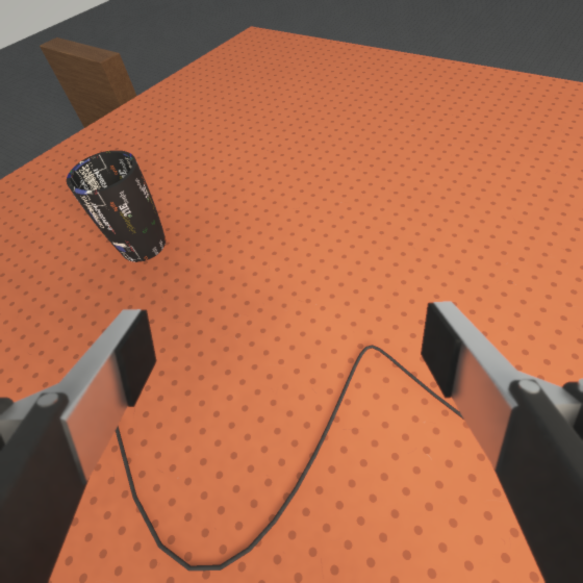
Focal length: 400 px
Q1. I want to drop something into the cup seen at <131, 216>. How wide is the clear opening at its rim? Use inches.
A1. About 2.9 in

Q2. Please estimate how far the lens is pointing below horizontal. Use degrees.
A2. About 52 deg

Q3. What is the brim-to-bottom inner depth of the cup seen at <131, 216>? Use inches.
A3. About 4.8 in

